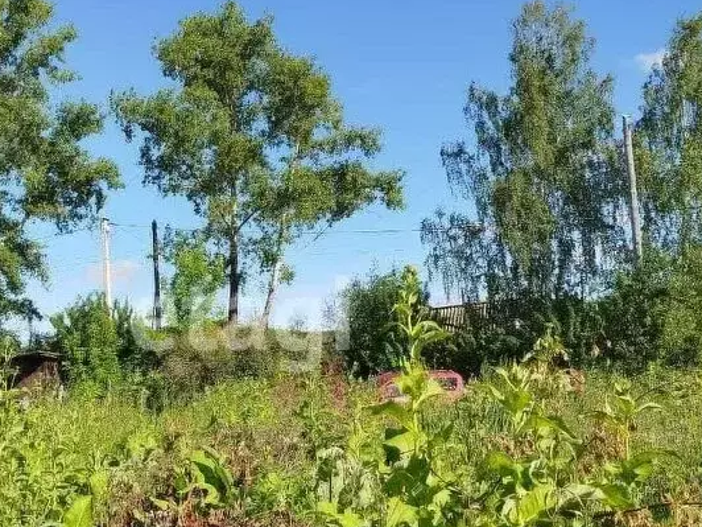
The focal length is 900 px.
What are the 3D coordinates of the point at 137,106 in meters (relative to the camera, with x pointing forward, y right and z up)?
(30.64, -7.32, 5.39)

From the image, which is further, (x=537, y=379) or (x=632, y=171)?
(x=632, y=171)

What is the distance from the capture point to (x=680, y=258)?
2251cm

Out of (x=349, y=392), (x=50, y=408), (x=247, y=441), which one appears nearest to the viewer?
(x=247, y=441)

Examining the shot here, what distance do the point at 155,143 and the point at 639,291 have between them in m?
17.0

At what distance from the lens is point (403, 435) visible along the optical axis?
2633mm

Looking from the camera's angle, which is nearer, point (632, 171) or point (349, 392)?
point (349, 392)

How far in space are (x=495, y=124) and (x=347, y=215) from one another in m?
7.71

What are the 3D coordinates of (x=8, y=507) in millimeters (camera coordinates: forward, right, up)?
(2920, -1167, -833)

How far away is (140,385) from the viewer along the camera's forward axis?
19750mm

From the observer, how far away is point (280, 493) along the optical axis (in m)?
3.67

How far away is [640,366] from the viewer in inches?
845

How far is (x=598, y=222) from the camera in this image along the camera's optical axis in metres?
27.4

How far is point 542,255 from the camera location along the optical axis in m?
27.1

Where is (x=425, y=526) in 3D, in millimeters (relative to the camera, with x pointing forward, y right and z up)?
(2471, 204, -722)

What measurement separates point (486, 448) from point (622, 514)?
66 cm

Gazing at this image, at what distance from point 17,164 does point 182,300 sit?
467 inches

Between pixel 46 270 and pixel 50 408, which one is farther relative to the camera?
pixel 46 270

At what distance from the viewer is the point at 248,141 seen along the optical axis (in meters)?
31.0

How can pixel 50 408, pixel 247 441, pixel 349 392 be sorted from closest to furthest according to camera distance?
pixel 247 441
pixel 50 408
pixel 349 392

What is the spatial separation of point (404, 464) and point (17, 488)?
4.78 ft

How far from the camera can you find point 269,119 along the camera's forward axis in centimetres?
3255

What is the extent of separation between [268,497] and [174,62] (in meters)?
29.5
